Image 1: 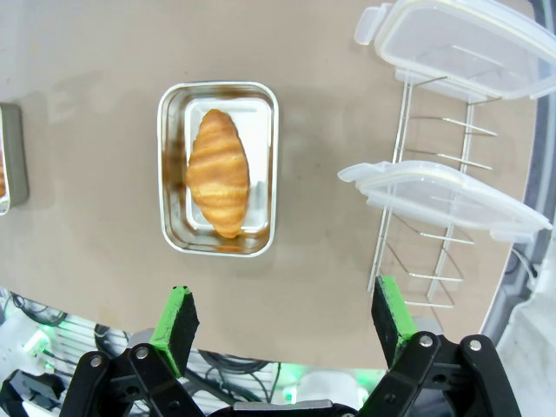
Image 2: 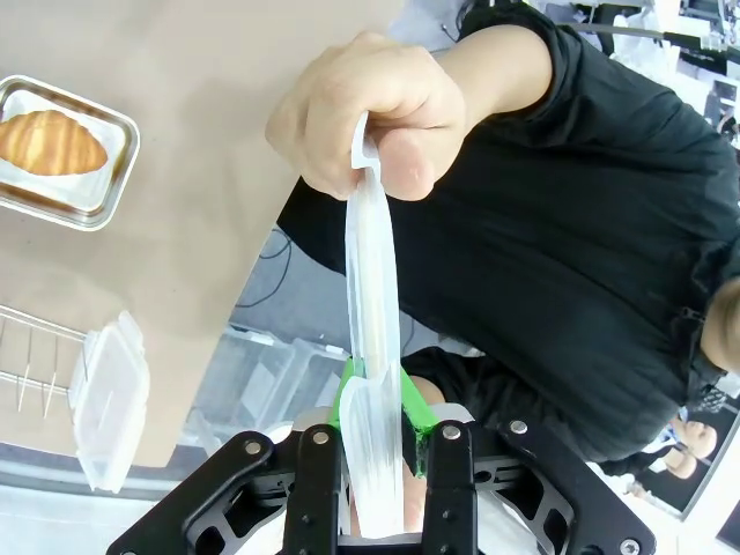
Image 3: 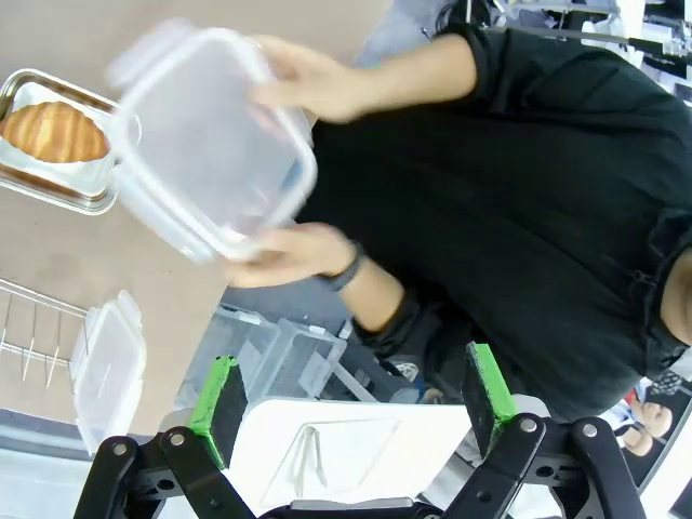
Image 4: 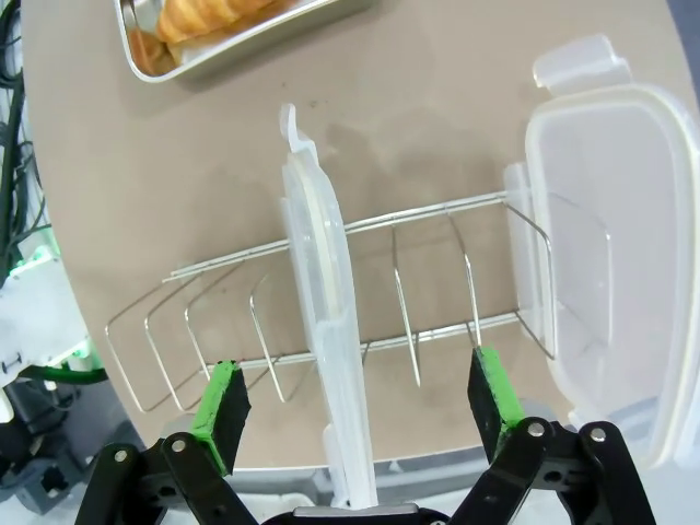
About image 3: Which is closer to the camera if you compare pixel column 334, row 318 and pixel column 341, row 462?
pixel column 341, row 462

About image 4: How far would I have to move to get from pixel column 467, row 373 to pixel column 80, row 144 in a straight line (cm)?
39.2 centimeters

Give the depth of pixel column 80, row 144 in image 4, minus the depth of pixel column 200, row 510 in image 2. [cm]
21.5 centimeters

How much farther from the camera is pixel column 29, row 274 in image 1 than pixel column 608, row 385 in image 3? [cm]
8.4 centimeters

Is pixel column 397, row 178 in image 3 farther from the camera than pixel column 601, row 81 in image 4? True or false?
true

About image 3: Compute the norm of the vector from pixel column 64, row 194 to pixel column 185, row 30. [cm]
25.3 centimeters

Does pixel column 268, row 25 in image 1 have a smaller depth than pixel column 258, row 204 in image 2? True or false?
true

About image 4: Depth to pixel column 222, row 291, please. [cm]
31.0 centimeters

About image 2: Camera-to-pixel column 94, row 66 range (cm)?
34.8 centimeters

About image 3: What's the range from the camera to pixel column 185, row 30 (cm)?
40.3 centimeters

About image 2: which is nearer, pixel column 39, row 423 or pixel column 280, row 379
pixel column 39, row 423

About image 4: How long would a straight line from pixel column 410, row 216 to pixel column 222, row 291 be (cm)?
15.9 centimeters

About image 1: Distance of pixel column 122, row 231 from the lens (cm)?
40.6 centimeters

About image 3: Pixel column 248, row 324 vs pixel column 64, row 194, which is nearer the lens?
pixel column 64, row 194

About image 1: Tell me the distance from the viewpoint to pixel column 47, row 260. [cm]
43.3 centimeters

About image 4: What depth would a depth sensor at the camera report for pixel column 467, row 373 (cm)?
29.8 centimeters

